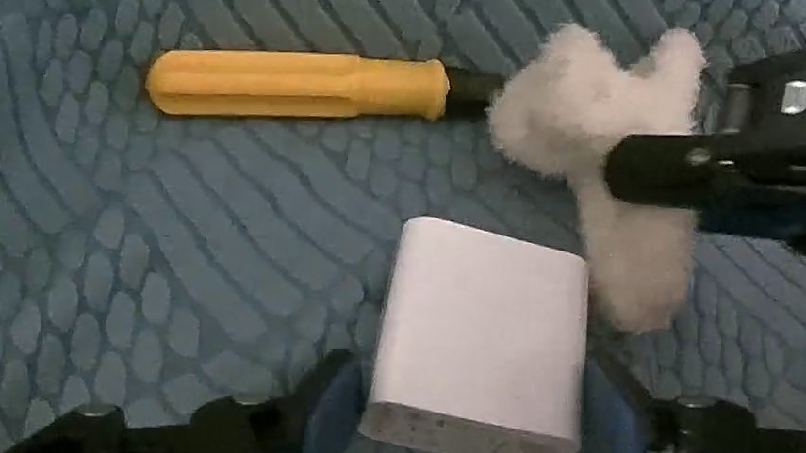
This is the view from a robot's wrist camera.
(1) Sorting by position in the frame with the highest in the image listed first, which of the white charger block @ [484, 319] or the yellow tool handle comes first?
1) the yellow tool handle 2) the white charger block
Solution: 1
(2) If paint floods the photo upward from the bottom, does the yellow tool handle stay clear of it longer than the white charger block @ [484, 319]?
1) yes 2) no
Solution: 1
(3) Of the yellow tool handle or the white charger block @ [484, 319], which one would someone be wrong to call the one on the right in this photo?
1) the white charger block 2) the yellow tool handle
Solution: 2
(4) If the robot grabbed at the view's centre and missed the yellow tool handle, on which side of the yellow tool handle did that attempt land, right or left?
1) left 2) right
Solution: 2
